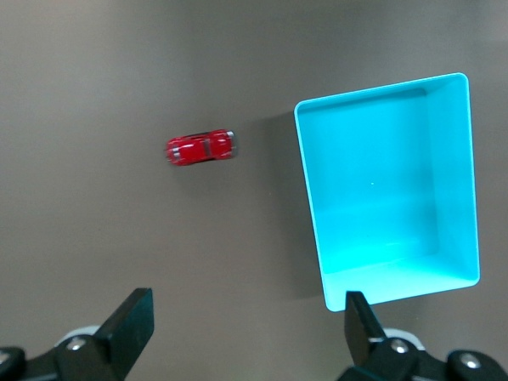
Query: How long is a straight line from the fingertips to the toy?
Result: ~33.6 centimetres
